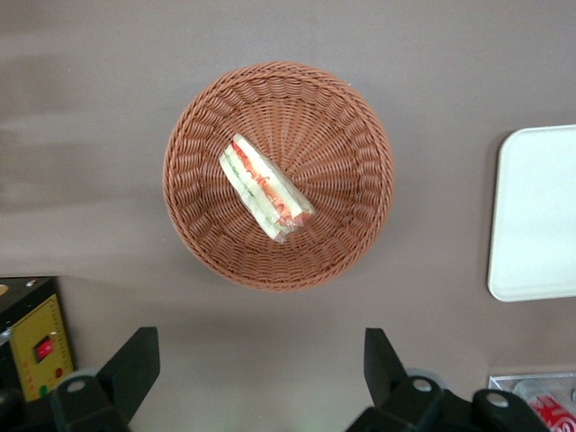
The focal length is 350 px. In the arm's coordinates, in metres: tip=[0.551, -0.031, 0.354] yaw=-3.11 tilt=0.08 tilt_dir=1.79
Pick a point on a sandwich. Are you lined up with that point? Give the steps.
Sandwich: at (265, 189)
Spot straight below the gripper: (274, 219)
Error right in the image ≈ -0.010 m
Error up in the image ≈ 0.028 m
Image right, in the arm's axes = (cos(yaw), sin(yaw)) = (cos(-3.11), sin(-3.11)) = (-1.000, -0.032)
Image up, in the arm's axes = (-sin(yaw), cos(yaw)) = (0.032, -1.000)
Move = error right × image right + error up × image up = -0.010 × (-1.000, -0.032) + 0.028 × (0.032, -1.000) = (0.011, -0.028) m
New position = tip + move = (0.551, -0.031) + (0.011, -0.028) = (0.562, -0.059) m
Distance to move = √(0.011² + (-0.028)²) = 0.030 m
Lined up (within 0.02 m)? 0.030 ≥ 0.02, so no
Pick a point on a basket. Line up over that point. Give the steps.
Basket: at (359, 117)
Spot straight below the gripper: (274, 219)
Error right in the image ≈ 0.103 m
Error up in the image ≈ 0.109 m
Image right, in the arm's axes = (cos(yaw), sin(yaw)) = (cos(-3.11), sin(-3.11)) = (-1.000, -0.032)
Image up, in the arm's axes = (-sin(yaw), cos(yaw)) = (0.032, -1.000)
Move = error right × image right + error up × image up = 0.103 × (-1.000, -0.032) + 0.109 × (0.032, -1.000) = (-0.100, -0.112) m
New position = tip + move = (0.551, -0.031) + (-0.100, -0.112) = (0.451, -0.143) m
Distance to move = √((-0.100)² + (-0.112)²) = 0.150 m
Lined up before moving (within 0.02 m)? 0.150 ≥ 0.02, so no
